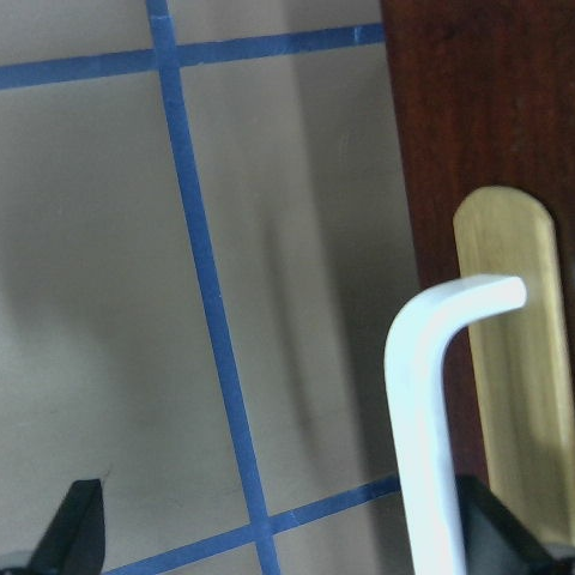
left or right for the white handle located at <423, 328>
right
